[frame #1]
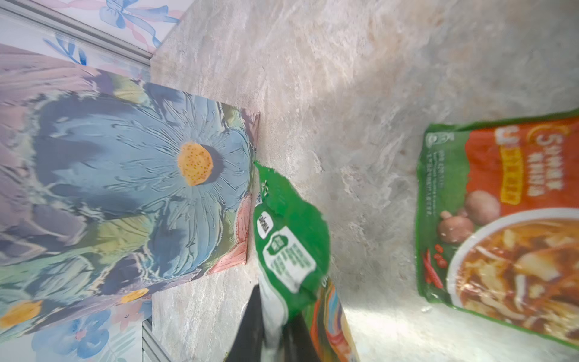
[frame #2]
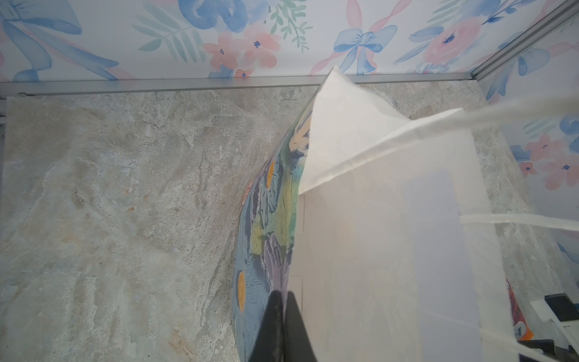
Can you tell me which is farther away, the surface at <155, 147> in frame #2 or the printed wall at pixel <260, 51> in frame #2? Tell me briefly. Probably the printed wall at pixel <260, 51> in frame #2.
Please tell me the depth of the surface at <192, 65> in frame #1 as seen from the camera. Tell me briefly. About 0.410 meters.
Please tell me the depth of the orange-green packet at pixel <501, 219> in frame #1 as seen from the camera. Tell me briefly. 0.124 meters or so.
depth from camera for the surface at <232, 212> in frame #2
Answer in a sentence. It's about 0.350 meters away.
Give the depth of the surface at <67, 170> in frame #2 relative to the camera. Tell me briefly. Maybe 0.306 meters.
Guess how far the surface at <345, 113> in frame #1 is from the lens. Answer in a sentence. That's 0.203 meters.
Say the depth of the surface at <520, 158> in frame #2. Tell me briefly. 0.623 meters or so.
